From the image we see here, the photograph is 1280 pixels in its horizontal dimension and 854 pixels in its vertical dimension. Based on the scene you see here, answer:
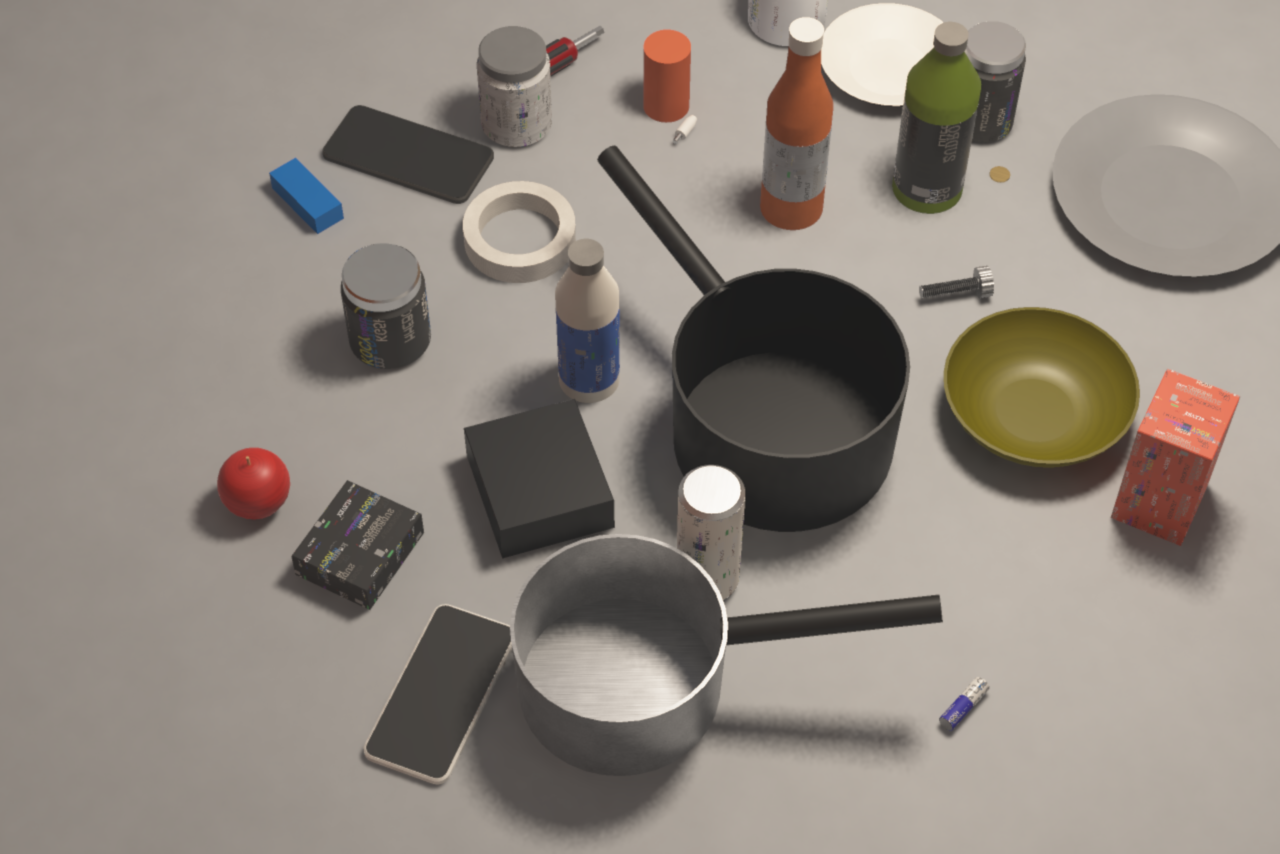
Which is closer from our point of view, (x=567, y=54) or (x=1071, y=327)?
(x=1071, y=327)

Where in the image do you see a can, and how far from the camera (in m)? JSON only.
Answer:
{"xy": [712, 523], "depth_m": 1.772}

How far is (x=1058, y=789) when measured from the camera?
5.827ft

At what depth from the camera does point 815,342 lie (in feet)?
6.581

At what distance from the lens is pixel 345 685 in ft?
6.003

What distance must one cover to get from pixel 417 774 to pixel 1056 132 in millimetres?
909

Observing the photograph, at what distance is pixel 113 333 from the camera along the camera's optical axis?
204.2 cm

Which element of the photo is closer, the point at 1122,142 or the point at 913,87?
the point at 913,87

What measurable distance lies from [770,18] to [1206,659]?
2.569ft

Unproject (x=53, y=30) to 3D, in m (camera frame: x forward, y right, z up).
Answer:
(2.269, -0.593, 0.401)

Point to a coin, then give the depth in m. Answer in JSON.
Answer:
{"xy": [999, 174], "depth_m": 2.154}

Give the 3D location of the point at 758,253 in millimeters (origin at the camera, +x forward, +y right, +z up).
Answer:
(2099, 111, 162)

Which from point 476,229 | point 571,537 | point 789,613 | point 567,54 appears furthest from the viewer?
point 567,54

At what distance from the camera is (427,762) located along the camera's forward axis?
5.839ft

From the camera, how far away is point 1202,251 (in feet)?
6.864

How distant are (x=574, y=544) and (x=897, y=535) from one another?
29.7 cm

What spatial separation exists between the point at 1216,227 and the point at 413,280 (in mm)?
760

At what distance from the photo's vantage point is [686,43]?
214.6 centimetres

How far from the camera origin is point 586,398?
1992 millimetres
